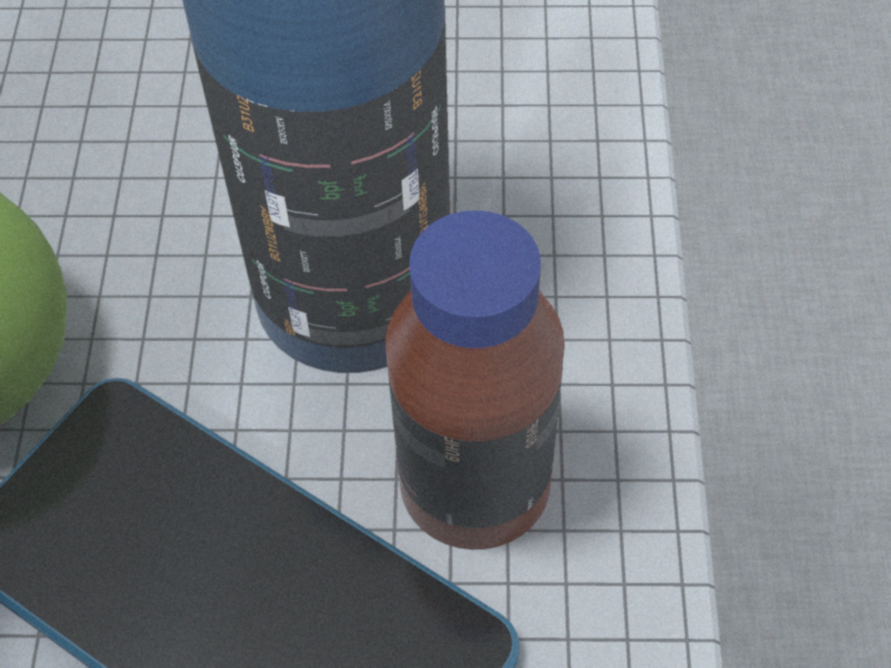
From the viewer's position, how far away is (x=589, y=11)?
512 mm

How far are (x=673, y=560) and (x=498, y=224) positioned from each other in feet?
0.415

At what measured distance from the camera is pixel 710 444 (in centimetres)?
146.3

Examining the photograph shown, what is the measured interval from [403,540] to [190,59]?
206 millimetres

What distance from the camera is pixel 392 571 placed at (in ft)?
1.261

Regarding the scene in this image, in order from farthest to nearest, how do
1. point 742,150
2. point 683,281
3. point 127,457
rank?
point 742,150, point 683,281, point 127,457

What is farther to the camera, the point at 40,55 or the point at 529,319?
the point at 40,55

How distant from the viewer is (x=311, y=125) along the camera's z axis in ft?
1.091

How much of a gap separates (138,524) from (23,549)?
0.106ft

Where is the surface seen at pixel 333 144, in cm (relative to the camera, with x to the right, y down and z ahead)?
(-2.7, -4.6, 33.9)

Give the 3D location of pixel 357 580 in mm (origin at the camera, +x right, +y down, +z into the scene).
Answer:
(-24, 68, 383)

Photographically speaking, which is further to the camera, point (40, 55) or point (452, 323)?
point (40, 55)

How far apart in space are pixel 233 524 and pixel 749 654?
104.2 centimetres

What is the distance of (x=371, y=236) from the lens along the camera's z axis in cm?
37.3

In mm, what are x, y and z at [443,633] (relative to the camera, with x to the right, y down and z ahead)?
(-1, 81, 374)

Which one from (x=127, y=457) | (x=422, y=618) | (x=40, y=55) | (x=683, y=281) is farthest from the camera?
(x=40, y=55)

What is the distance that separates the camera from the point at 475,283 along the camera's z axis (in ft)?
1.027

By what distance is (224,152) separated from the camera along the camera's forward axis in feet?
1.192

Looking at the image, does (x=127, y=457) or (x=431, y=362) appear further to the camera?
(x=127, y=457)

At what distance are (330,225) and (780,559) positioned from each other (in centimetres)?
111.9

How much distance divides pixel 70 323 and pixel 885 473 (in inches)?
45.83

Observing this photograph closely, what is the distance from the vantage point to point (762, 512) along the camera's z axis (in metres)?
1.420

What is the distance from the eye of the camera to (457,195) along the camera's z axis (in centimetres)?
46.6
